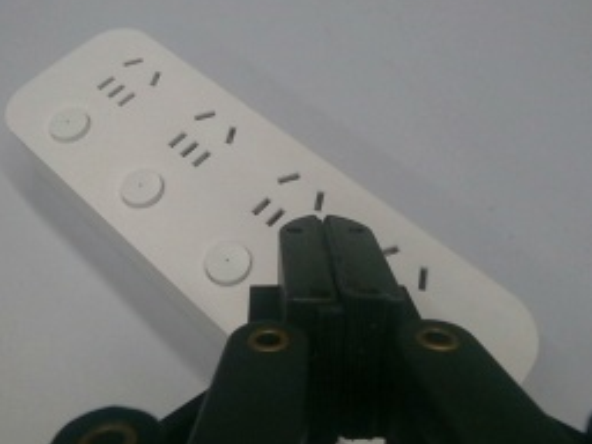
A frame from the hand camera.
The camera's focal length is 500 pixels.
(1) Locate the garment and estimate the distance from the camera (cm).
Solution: Not found
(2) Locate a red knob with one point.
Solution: Not found
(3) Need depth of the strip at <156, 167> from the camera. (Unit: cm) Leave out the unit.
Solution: 17.3
